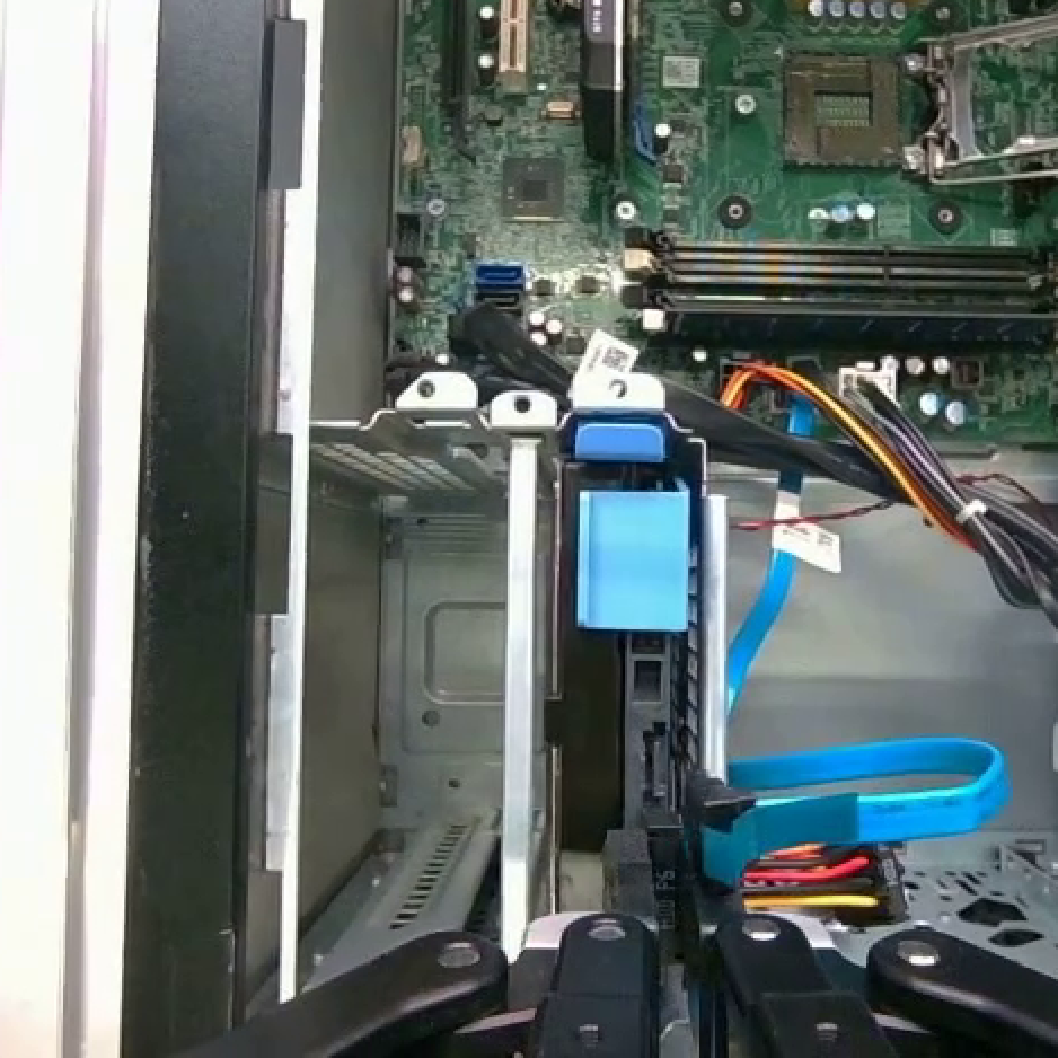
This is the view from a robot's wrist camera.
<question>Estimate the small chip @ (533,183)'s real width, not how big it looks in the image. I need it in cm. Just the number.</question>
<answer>2.1</answer>
